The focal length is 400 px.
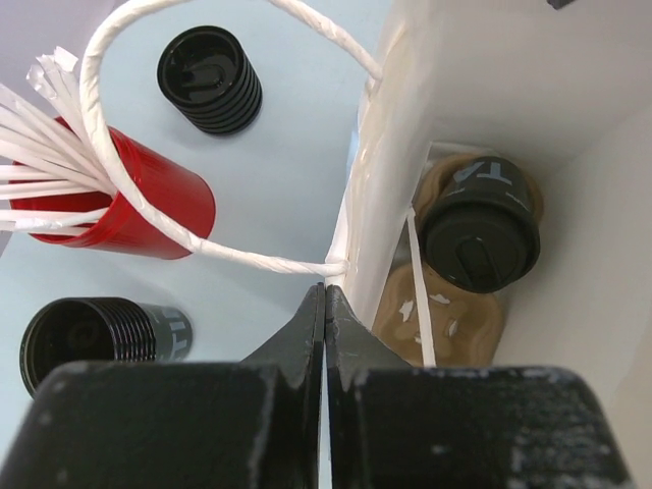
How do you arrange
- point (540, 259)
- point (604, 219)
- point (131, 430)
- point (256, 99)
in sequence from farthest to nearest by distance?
point (256, 99) → point (540, 259) → point (604, 219) → point (131, 430)

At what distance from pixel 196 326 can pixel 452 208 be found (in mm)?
299

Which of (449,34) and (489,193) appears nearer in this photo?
(449,34)

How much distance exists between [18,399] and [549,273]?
580 millimetres

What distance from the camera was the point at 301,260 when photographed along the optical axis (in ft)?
1.391

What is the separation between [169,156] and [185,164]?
0.024 m

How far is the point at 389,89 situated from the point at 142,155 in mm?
233

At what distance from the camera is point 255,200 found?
0.440 meters

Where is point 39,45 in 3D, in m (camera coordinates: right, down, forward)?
(-0.340, -0.237, 0.462)

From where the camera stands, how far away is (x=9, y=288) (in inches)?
19.08

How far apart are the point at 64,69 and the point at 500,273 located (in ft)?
1.109

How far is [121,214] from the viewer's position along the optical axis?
0.312 m

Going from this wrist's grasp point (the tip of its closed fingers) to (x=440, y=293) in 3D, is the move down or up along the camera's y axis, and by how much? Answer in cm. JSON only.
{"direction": "down", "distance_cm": 2.4}

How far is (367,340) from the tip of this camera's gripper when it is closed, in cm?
5.9

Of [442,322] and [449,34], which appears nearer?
[449,34]

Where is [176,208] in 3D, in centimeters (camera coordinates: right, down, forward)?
(-14.4, -3.7, 37.4)

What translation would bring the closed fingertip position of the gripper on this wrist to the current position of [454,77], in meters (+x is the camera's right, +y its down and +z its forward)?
(0.083, -0.128, 0.107)

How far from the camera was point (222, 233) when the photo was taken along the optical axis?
0.443 metres

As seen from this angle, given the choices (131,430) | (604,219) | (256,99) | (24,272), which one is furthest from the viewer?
(24,272)

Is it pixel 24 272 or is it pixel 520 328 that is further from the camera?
pixel 24 272

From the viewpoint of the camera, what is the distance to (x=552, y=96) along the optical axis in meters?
0.248

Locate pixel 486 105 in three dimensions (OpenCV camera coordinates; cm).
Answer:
(11.0, -10.0, 27.7)

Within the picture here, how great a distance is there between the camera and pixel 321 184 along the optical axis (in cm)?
42.9

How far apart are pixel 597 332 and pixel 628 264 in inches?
1.68

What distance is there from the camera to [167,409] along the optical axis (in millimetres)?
32

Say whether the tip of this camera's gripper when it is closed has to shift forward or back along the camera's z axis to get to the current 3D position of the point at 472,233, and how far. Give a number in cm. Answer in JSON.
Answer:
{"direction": "forward", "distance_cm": 14.2}

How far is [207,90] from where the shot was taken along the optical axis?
0.401m
